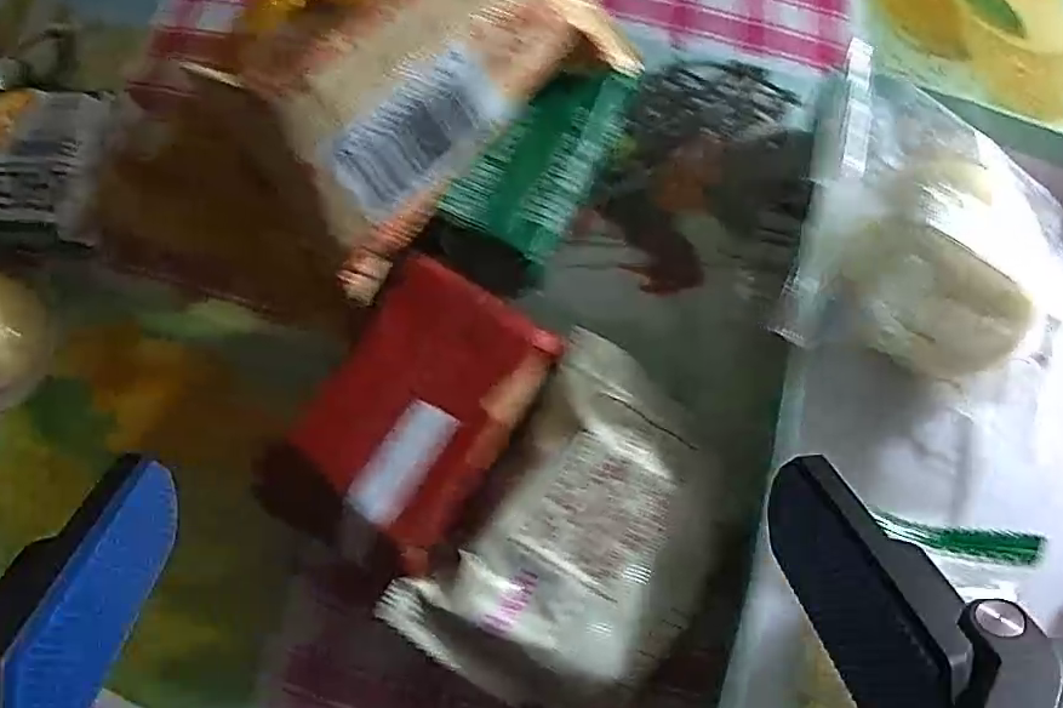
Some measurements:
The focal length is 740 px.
Sweeping sideways from the photo's centre, which direction gets you to the dark packet located at (23, 173) before you hit the edge, right or left? Answer: left
Quick one: tapping the dark packet located at (23, 173) to move it farther from the tan packet located at (423, 76). left or right side, as seen in the image? Answer: right
Sweeping your gaze down the frame from its upper edge, which would you notice first, the pale grey packet located at (569, 549) or the tan packet located at (423, 76)? Answer: the tan packet
